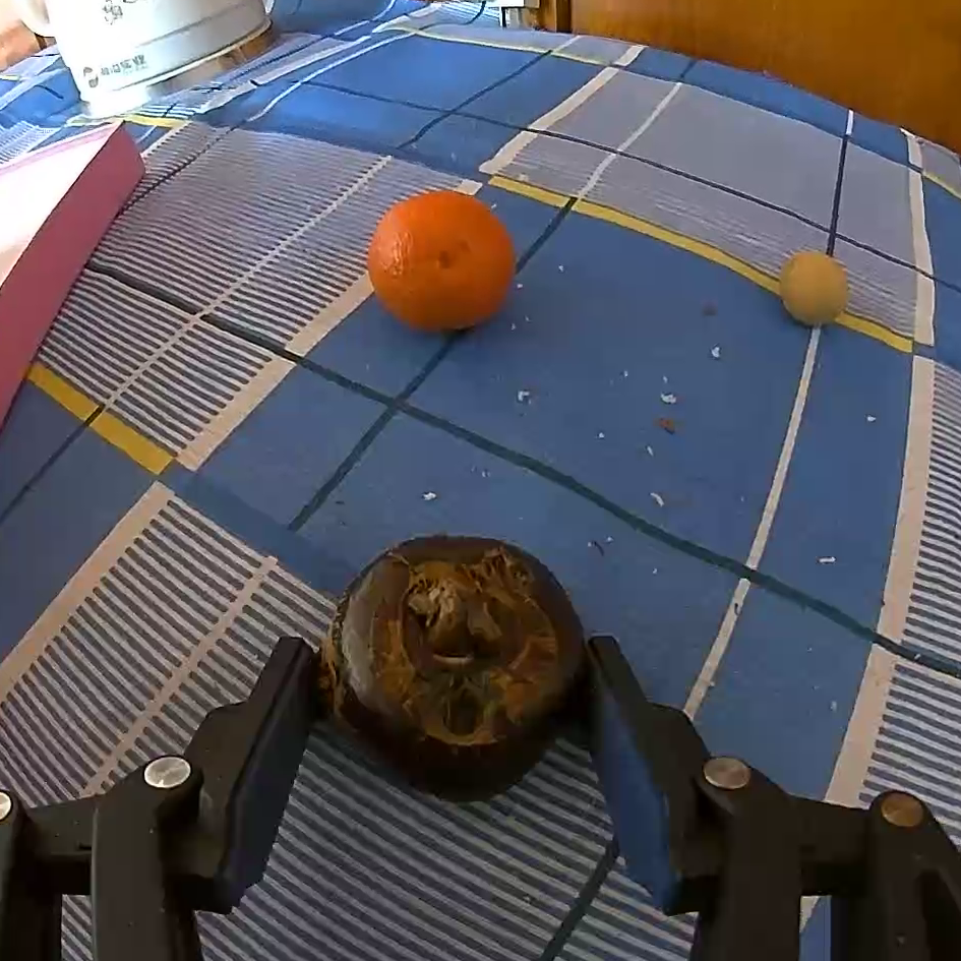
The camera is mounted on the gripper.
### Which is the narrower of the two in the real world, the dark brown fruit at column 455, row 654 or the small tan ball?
the small tan ball

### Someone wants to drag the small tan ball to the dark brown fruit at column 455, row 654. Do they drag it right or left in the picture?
left

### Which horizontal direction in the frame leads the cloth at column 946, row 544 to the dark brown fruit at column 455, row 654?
left

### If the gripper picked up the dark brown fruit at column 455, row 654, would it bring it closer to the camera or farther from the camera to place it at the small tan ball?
farther

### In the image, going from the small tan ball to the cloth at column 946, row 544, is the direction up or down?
down

